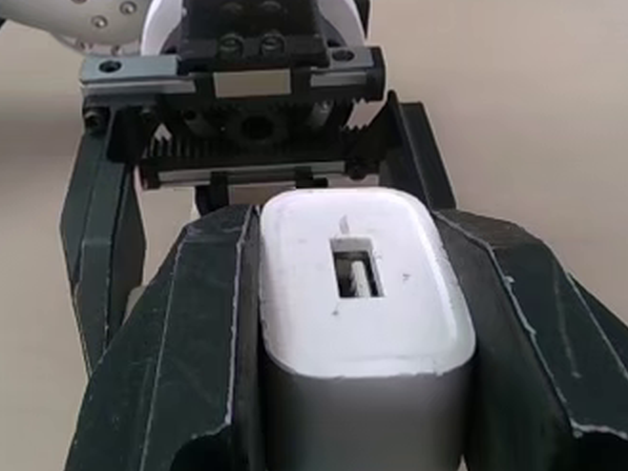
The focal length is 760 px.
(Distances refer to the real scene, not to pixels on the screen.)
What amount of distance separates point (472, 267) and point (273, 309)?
2.2 centimetres

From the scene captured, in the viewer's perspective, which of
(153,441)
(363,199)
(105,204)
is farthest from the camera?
(105,204)

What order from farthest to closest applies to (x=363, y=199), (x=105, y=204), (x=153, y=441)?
(x=105, y=204) > (x=363, y=199) > (x=153, y=441)

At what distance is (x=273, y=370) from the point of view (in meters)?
0.07

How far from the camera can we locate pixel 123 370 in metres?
0.07

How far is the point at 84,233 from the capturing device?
0.15 meters

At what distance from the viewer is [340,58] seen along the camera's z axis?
177 millimetres

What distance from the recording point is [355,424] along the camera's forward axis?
0.252ft

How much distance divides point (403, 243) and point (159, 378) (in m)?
0.04

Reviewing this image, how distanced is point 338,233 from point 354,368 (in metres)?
0.02

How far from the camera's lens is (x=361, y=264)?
0.09 metres

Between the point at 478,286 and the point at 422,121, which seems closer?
the point at 478,286

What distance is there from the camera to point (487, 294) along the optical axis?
77 millimetres

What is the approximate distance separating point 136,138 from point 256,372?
0.11 meters

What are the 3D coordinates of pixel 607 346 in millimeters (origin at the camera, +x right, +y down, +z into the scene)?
(26, 10, 69)

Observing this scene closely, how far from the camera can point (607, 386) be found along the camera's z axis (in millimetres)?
65

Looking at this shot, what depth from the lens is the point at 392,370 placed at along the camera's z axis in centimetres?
7.4

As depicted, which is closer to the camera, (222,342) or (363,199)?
(222,342)

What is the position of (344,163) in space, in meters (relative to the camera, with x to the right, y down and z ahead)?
(0.008, -0.019, 0.191)

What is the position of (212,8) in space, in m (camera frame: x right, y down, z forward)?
(-0.024, -0.054, 0.175)

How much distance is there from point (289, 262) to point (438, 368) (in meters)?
0.02

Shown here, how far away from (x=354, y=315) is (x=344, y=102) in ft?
0.36
